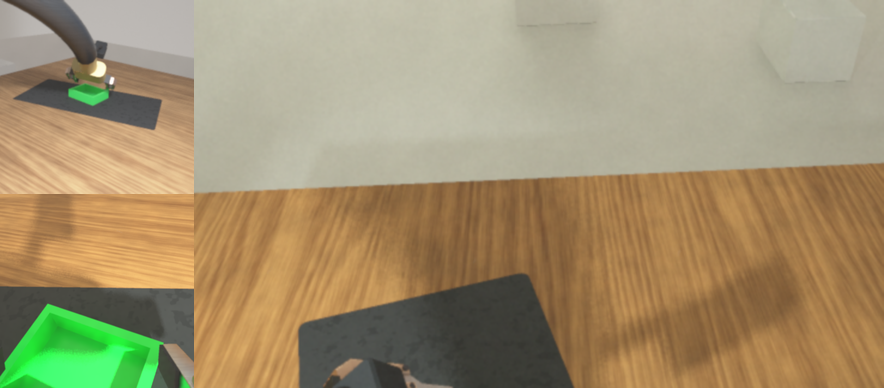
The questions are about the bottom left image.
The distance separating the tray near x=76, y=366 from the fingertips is 4 cm.
